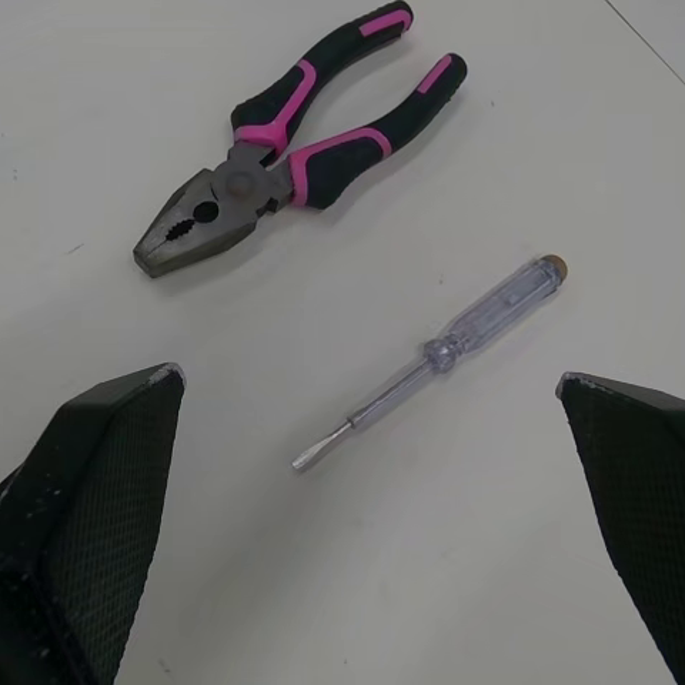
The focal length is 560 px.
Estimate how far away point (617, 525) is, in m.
0.084
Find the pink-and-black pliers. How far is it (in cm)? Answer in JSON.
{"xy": [210, 214], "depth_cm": 18.6}
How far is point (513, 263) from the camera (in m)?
0.222
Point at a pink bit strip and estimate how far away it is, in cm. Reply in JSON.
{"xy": [270, 134], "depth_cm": 19.5}
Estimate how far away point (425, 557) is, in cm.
18.3
